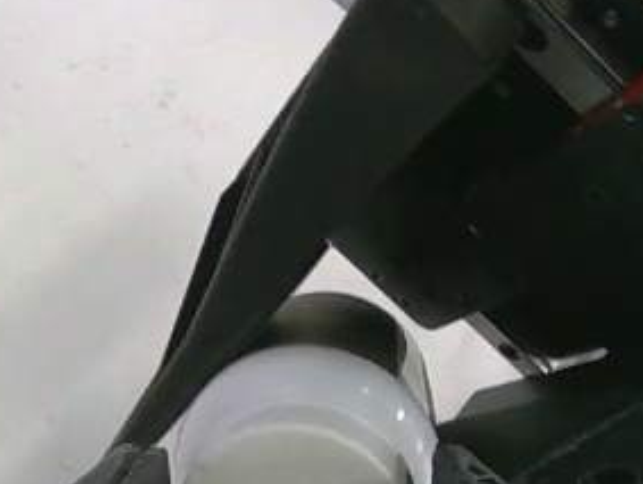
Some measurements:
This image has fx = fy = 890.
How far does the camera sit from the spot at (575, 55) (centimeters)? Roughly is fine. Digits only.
14

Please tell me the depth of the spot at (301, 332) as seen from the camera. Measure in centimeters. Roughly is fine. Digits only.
17

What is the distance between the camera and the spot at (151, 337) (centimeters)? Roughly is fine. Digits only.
38

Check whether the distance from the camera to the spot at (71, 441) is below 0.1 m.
no

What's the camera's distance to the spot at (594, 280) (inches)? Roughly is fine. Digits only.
6

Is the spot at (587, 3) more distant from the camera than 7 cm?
yes

